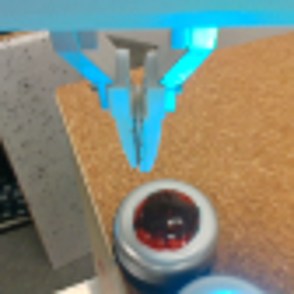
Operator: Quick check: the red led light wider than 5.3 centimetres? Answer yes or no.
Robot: no
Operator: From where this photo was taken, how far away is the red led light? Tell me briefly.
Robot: Around 22.4 centimetres.
